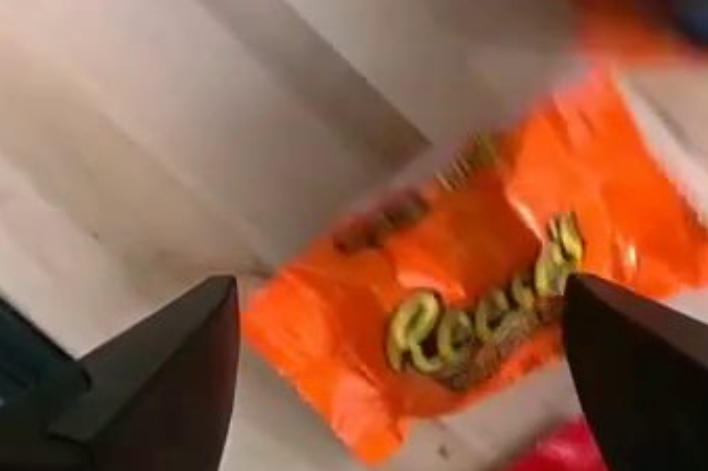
The crinkled orange candy packet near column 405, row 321 is located 2 cm from the end effector's fingertips.
